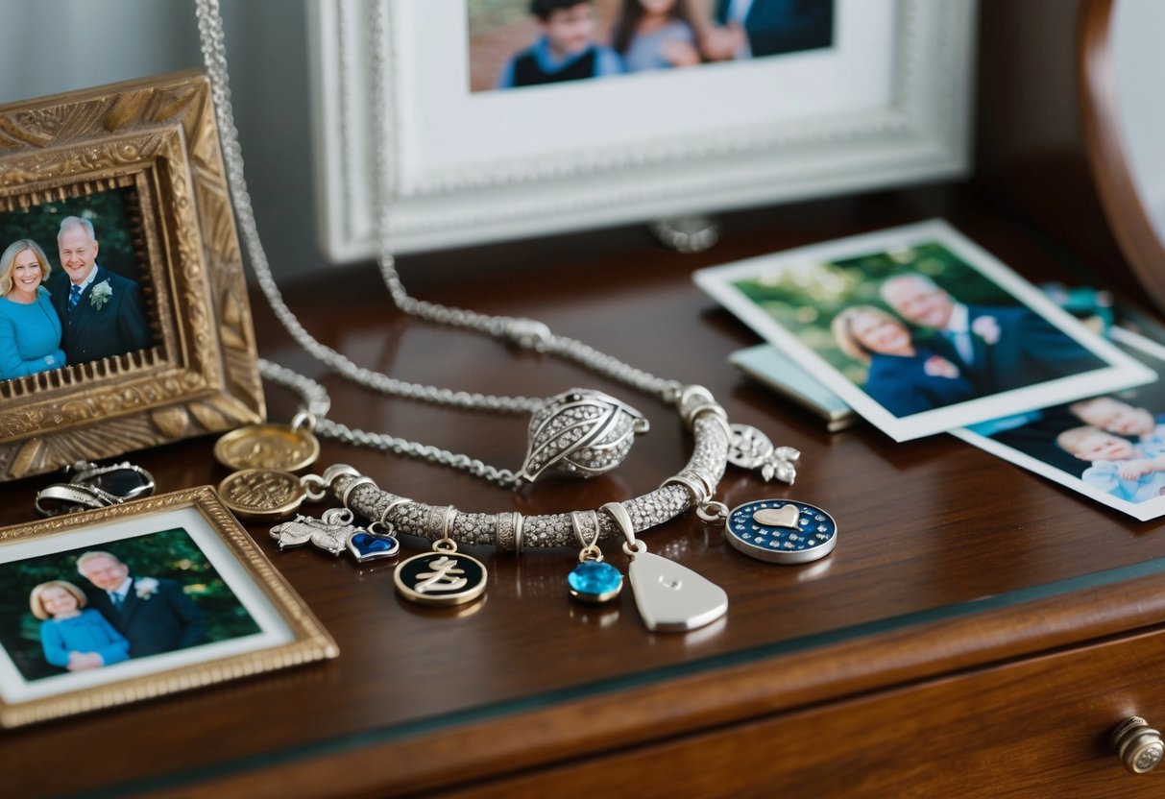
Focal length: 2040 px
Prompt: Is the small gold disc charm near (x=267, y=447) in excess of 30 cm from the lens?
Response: yes

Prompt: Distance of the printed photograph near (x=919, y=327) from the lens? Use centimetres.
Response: 58.4 cm

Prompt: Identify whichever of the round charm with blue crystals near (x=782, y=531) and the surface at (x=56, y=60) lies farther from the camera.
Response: the surface at (x=56, y=60)

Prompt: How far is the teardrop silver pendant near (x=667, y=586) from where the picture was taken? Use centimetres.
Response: 47.7 cm

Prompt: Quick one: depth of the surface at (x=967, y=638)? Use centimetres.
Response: 46.7 cm

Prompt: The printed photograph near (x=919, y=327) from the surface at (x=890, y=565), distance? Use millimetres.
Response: 114 mm

